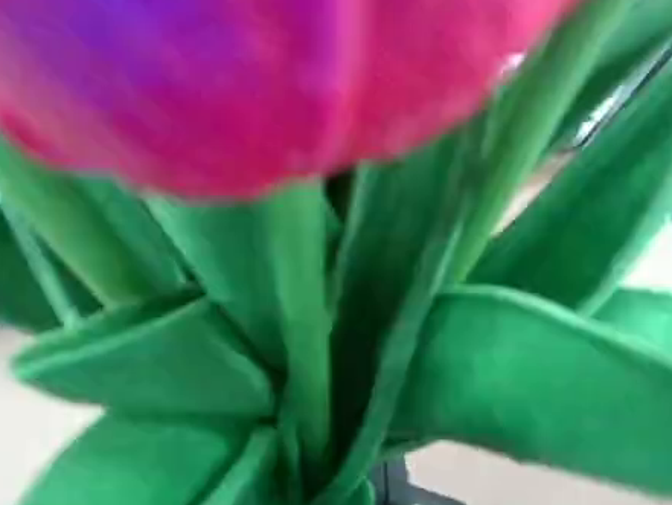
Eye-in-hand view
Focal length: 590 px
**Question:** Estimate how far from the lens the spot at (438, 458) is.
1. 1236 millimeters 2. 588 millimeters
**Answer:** 2

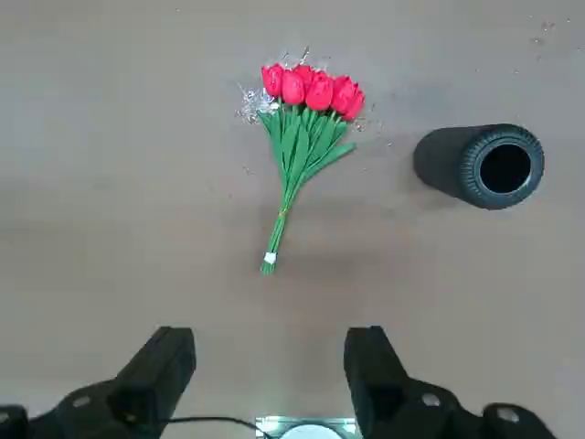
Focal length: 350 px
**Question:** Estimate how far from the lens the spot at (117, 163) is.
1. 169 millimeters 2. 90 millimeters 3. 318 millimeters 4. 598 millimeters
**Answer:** 4

